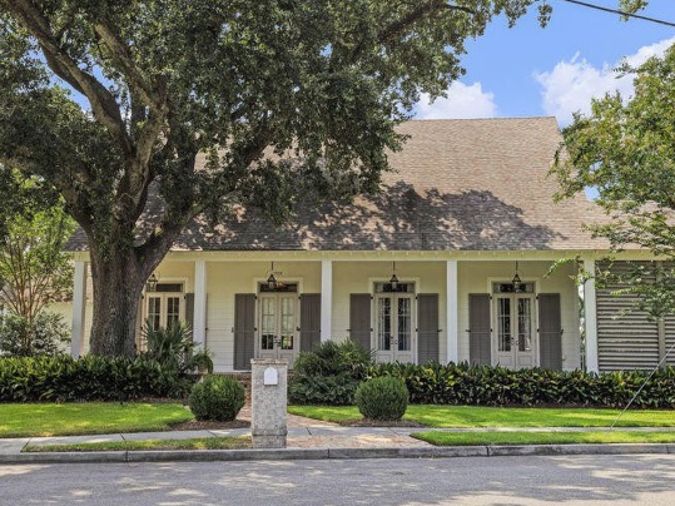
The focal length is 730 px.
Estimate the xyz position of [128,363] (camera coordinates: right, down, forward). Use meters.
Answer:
(-4.77, 2.53, 16.51)

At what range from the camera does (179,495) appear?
23.3ft

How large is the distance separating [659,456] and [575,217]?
10.9 metres

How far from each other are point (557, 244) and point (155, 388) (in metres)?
10.8

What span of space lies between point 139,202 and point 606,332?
12.7 meters

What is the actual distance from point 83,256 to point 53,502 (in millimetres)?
14372

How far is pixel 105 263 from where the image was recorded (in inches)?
707

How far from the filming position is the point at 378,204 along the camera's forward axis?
870 inches

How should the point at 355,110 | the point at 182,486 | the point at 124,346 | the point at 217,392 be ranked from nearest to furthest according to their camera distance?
the point at 182,486
the point at 217,392
the point at 355,110
the point at 124,346

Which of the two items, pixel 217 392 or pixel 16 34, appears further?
pixel 16 34

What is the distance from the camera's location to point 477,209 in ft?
69.6

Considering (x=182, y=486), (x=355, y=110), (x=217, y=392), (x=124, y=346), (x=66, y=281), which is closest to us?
(x=182, y=486)

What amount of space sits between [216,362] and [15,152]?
27.7 ft

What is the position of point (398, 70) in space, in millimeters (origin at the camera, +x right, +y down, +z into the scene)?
(1684, -4991, 20167)

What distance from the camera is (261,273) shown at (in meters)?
21.7

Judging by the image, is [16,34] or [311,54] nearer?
[311,54]

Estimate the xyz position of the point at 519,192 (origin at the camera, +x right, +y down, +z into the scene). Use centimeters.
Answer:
(548, -182, 2202)

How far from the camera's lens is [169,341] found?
58.5ft

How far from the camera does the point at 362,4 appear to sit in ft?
49.0

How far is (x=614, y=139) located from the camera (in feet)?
49.9

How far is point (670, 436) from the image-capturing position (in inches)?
463

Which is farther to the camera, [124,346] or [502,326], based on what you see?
[502,326]

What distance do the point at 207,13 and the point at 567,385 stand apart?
38.1ft
